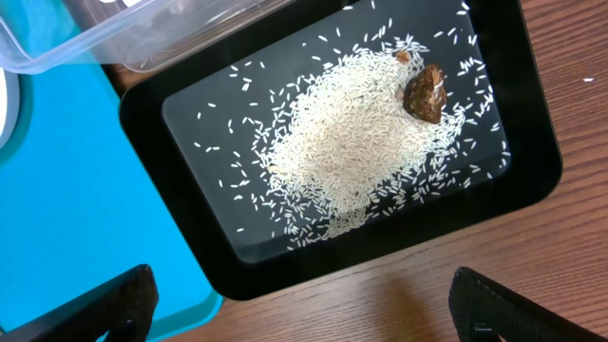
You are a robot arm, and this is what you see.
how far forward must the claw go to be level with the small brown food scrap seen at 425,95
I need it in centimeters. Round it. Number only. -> 14
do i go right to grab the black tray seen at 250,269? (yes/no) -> no
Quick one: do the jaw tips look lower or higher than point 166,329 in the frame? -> higher
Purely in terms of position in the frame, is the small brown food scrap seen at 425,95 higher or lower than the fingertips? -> higher
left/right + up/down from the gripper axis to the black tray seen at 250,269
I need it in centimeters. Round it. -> 5 to the left, 13 down
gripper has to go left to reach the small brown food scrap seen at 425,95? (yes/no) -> no
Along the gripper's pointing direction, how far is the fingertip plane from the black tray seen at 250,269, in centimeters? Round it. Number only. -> 15
